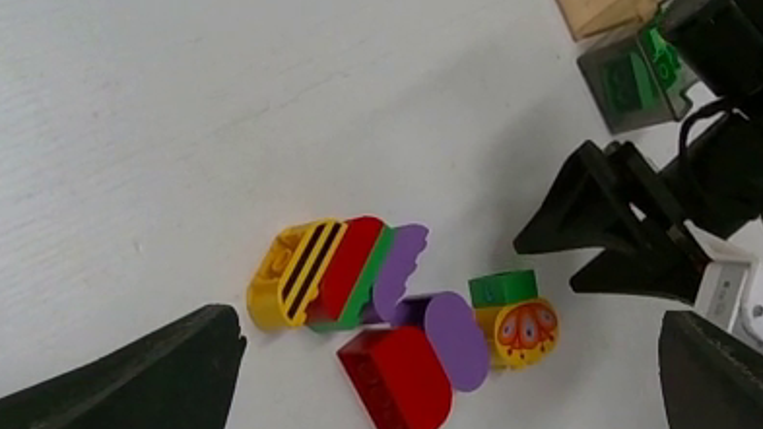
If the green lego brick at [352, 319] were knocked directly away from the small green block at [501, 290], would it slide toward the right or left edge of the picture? left
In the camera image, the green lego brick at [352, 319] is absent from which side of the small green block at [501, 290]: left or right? right
